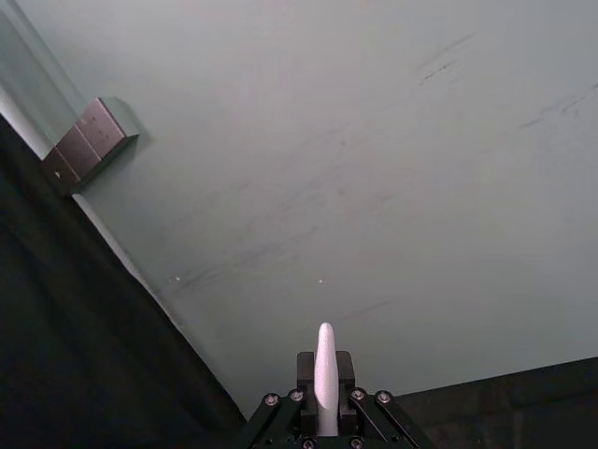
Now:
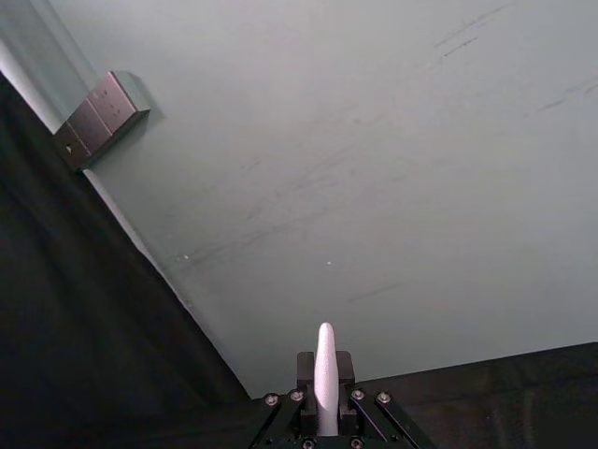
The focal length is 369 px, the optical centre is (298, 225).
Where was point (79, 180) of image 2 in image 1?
[69, 205]
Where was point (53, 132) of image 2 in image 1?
[42, 158]
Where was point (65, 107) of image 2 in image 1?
[54, 133]
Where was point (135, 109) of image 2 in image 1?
[124, 135]
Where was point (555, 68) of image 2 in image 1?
[531, 89]
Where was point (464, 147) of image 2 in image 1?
[449, 165]
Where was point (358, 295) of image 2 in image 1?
[350, 312]
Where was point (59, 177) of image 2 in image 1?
[48, 203]
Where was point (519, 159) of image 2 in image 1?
[502, 176]
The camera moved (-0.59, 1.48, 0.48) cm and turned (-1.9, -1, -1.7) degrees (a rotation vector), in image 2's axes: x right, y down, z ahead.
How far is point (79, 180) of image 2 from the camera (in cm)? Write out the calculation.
In image 1: (69, 205)
Lens distortion: small
Without the rotation = (69, 205) rotated by (1.9, 1, 1.7) degrees = (78, 186)
Parallax in y = 186 - 180 = 6 px, too small to triangulate
Depth ≈ 83.6 cm
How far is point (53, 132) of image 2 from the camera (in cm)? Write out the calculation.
In image 1: (42, 158)
Lens distortion: small
Without the rotation = (42, 158) rotated by (1.9, 1, 1.7) degrees = (52, 139)
Parallax in y = 139 - 132 = 7 px, too small to triangulate
Depth ≈ 81.4 cm
